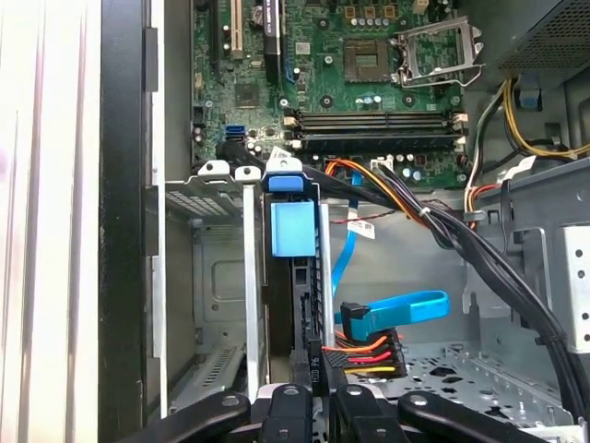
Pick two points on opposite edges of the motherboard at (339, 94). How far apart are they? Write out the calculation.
Actual size ≈ 24.4 cm
Endpoints: (194, 94), (461, 94)
Size in the image = 461 - 194 = 267 px
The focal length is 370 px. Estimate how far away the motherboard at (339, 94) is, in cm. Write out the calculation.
Distance from the camera = focal length * actual size / size in the image = 370 * 24.4 / 267 = 33.8 cm
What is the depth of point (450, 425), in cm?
10.0
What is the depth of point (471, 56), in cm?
31.3
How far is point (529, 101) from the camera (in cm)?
34.7
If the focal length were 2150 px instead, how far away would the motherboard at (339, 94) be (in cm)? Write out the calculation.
Distance from the camera = focal length * actual size / size in the image = 2150 * 24.4 / 267 = 196.5 cm
